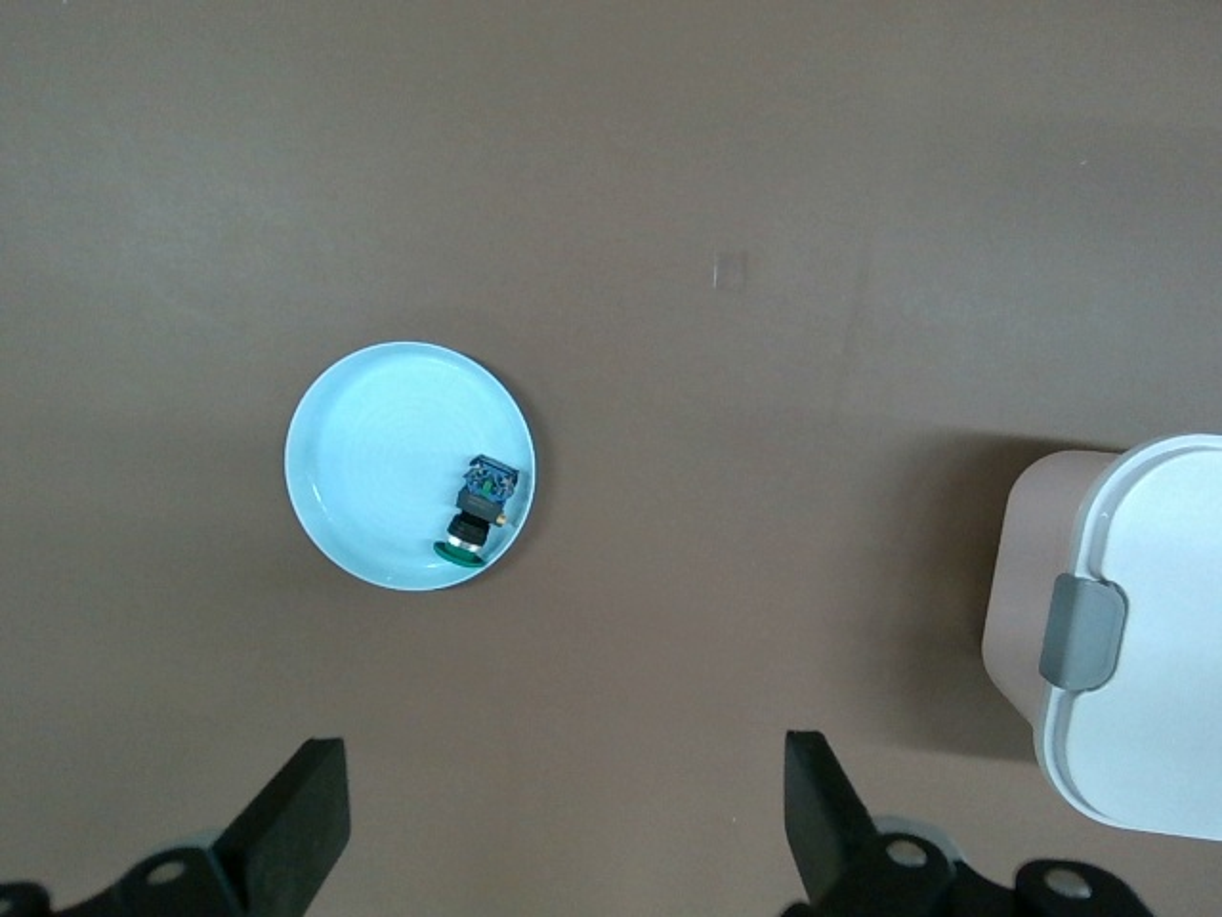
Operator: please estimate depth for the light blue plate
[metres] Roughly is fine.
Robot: 0.55 metres
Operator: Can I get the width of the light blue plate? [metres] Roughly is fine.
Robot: 0.18 metres
